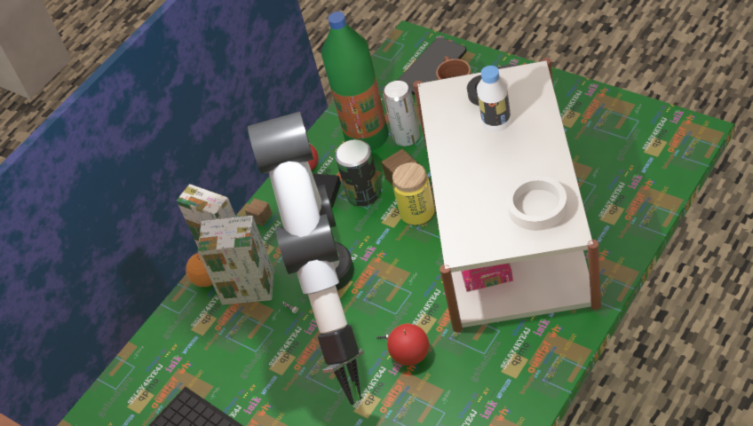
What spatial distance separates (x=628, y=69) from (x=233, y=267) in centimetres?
177.3

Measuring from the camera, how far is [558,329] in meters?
2.006

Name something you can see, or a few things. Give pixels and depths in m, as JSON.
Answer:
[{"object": "block", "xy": [259, 211], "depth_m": 2.242}, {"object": "jar", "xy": [413, 193], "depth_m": 2.130}]

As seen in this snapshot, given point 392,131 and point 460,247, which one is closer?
point 460,247

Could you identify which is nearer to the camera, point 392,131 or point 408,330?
point 408,330

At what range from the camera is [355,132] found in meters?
2.299

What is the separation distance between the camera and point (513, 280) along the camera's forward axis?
206.8 cm

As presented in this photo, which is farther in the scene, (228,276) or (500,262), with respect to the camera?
(228,276)

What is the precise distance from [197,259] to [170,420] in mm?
307

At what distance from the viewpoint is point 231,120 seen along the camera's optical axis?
2.696 metres

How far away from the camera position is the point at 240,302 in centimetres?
215.1

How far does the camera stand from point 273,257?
220.9 cm

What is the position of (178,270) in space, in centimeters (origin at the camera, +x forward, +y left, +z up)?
(272.3, 45.0, -13.0)

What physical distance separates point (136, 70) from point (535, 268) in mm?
893

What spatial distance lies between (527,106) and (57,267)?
984mm

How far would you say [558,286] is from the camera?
2045 mm

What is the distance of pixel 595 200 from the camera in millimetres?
2167

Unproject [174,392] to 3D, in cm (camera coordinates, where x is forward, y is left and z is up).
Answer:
(205.5, 34.7, -30.9)
